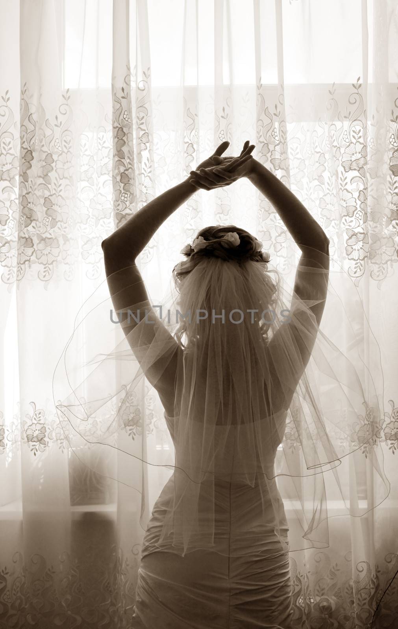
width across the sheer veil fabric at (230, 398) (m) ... 0.8
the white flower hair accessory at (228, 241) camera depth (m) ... 1.5
